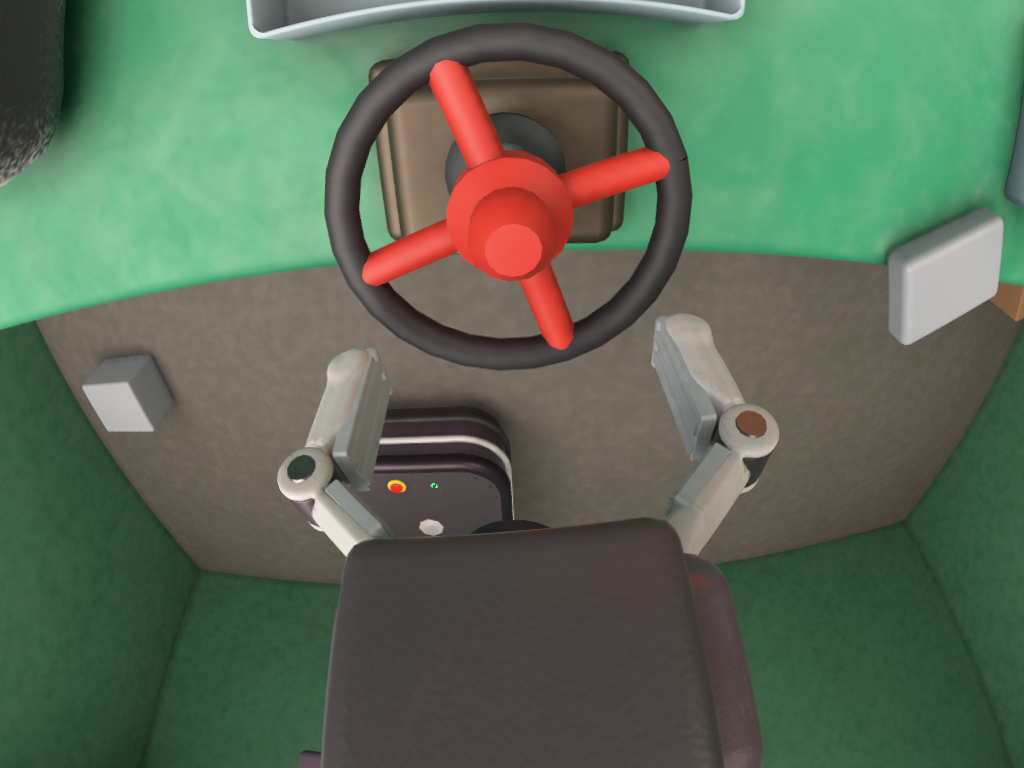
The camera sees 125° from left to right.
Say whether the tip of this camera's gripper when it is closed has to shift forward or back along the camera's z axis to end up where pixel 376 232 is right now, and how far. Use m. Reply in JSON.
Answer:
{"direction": "forward", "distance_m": 0.133}

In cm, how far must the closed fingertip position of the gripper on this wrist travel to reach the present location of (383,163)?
15.4

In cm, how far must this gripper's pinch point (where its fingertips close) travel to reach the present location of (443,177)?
8.9

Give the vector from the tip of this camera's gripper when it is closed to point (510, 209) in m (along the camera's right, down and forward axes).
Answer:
(-0.002, -0.028, -0.027)

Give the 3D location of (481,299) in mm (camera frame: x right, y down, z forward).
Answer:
(-75, -208, 1145)

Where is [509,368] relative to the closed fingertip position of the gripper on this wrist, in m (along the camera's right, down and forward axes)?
(-0.002, 0.004, 0.023)

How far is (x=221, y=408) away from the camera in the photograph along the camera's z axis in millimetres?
1330

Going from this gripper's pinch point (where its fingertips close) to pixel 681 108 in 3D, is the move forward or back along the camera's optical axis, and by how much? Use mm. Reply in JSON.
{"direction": "forward", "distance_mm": 93}

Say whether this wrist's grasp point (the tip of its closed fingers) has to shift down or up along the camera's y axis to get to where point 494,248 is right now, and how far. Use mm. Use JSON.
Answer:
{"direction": "up", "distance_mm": 20}

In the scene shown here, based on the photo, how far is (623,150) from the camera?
0.214 metres

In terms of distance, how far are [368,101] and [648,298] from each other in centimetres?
9.1

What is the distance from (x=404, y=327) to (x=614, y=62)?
91 mm

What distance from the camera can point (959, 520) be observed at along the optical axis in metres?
1.581

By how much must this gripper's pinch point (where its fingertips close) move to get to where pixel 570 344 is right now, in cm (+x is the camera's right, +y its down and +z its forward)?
(1.6, -0.3, 1.8)

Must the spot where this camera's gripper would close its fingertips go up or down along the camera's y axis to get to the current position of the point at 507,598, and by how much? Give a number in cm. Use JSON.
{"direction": "down", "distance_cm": 2.6}

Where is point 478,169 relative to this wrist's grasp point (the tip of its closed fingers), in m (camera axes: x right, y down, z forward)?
(-0.009, -0.043, -0.016)

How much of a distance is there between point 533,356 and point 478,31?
3.58 inches

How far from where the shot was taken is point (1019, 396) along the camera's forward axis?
4.042ft

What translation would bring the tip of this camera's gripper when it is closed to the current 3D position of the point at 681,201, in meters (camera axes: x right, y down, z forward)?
(0.043, -0.039, -0.009)

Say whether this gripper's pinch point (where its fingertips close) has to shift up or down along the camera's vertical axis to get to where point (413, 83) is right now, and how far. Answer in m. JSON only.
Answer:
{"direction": "up", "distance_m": 0.062}
